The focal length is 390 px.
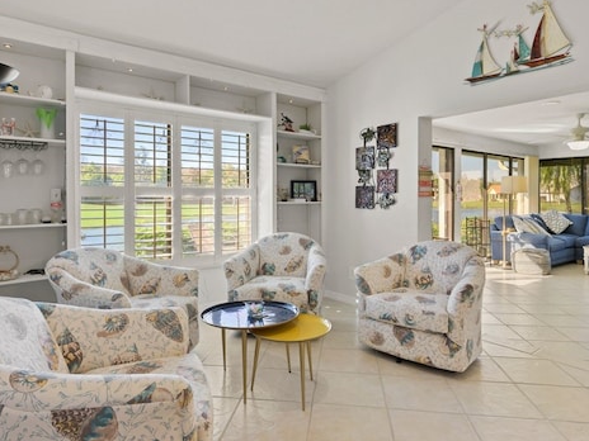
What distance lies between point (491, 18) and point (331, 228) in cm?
277

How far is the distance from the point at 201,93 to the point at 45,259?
226 cm

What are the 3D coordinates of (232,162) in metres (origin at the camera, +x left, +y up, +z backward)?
(0.72, 0.68, -4.56)

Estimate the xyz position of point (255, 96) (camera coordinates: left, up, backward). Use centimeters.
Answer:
(47, 151, -474)

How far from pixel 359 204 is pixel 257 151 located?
139cm

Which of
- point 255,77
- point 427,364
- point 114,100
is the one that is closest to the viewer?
point 427,364

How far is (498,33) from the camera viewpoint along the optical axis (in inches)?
129

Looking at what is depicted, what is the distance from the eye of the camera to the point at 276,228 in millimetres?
4617

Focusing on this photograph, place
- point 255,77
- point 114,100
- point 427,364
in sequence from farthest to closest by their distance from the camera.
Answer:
point 255,77, point 114,100, point 427,364

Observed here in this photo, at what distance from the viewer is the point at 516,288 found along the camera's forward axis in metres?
5.62

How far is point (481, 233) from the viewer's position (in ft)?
25.2

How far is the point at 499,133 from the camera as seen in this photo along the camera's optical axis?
24.0 feet

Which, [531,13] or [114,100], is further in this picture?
[114,100]

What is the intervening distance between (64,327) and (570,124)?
757cm

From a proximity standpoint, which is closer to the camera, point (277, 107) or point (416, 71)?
point (416, 71)

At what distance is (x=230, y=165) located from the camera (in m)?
4.54

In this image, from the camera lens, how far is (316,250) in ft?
12.9

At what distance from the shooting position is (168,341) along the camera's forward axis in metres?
1.99

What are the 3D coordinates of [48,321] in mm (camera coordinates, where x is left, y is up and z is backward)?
(1129, -461, -1830)

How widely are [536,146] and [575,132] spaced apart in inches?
114

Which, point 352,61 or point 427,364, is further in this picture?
point 352,61

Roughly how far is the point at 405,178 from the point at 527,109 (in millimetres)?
2714

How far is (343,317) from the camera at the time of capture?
4.22 meters
